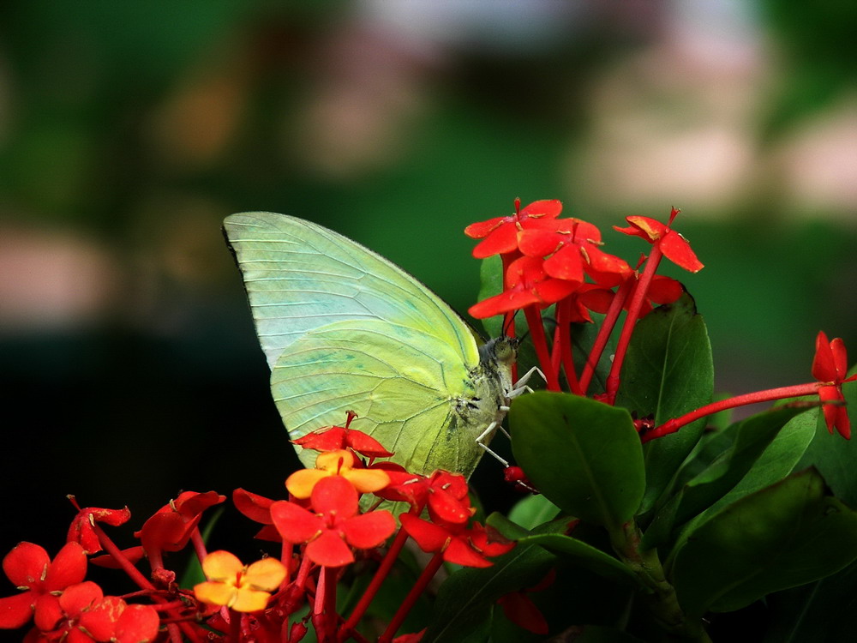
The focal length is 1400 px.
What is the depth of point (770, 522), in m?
0.185
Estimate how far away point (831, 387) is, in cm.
20.4
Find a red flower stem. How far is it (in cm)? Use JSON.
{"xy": [731, 405], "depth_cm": 20.6}
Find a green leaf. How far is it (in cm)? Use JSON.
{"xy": [668, 385], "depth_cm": 21.6}
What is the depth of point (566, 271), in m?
0.203
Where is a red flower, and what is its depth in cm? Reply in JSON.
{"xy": [332, 523], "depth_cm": 18.9}
